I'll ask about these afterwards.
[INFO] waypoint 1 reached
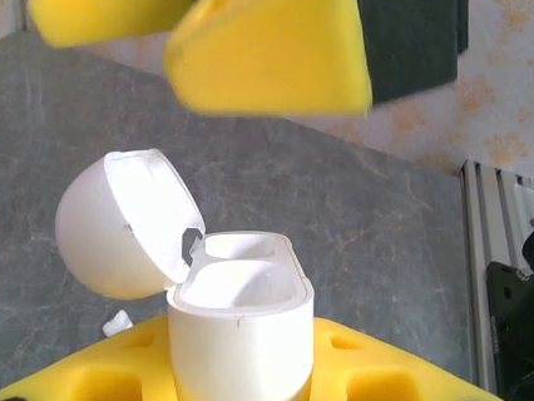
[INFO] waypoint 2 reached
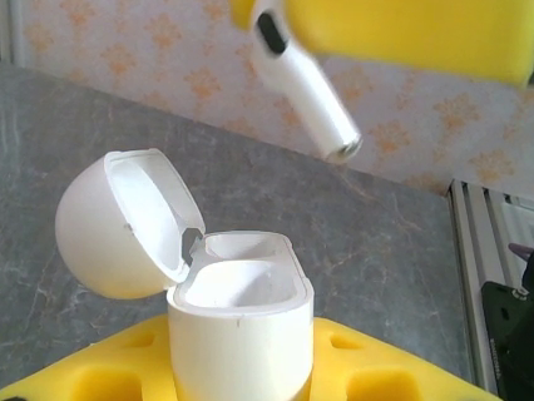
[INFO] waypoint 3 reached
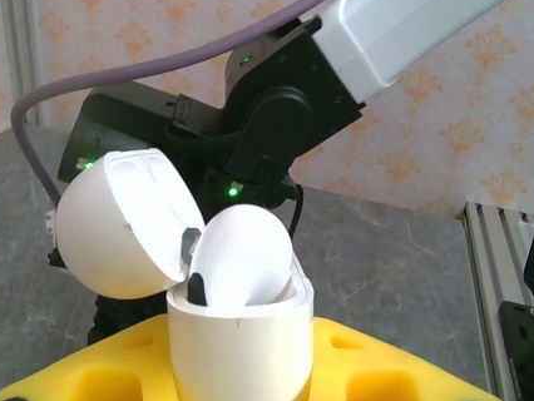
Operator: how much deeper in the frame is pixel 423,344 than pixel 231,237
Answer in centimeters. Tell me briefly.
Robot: Looks like 41.2 centimeters.
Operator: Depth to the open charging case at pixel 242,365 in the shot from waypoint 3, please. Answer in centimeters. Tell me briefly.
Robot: I'd estimate 6.4 centimeters.
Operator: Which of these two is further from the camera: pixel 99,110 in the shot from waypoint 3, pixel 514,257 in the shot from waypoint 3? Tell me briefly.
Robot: Pixel 514,257 in the shot from waypoint 3 is farther.
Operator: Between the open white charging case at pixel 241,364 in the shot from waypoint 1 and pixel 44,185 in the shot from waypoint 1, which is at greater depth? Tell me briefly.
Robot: That's pixel 44,185 in the shot from waypoint 1.
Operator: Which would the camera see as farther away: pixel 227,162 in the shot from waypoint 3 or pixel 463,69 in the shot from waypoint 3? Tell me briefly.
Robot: Pixel 463,69 in the shot from waypoint 3 sits farther back.
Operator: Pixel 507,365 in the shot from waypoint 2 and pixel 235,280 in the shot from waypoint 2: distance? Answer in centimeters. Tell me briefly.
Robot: ~44.7 centimeters
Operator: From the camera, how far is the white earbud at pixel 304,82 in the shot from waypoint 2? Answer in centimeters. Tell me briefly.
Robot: Roughly 7.2 centimeters.
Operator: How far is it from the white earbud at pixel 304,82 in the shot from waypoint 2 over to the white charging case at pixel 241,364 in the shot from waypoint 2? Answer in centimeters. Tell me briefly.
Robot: 4.0 centimeters or so.
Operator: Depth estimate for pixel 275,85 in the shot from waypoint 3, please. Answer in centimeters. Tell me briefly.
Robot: Close to 25.2 centimeters.
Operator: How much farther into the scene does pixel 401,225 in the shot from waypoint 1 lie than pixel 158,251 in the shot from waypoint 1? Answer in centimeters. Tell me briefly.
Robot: Pixel 401,225 in the shot from waypoint 1 sits 51.3 centimeters further back.
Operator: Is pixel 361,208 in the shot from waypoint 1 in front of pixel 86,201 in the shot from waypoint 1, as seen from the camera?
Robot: no
